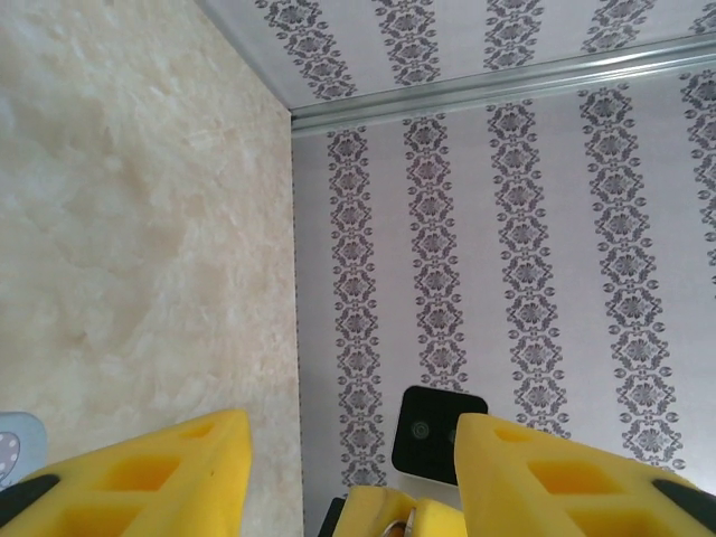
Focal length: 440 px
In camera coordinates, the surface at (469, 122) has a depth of 28 inches.
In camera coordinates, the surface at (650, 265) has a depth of 24 inches.
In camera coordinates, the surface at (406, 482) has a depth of 8 inches.
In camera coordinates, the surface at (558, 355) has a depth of 25 inches.
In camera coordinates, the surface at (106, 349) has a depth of 12 inches.
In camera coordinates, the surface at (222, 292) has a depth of 18 inches.
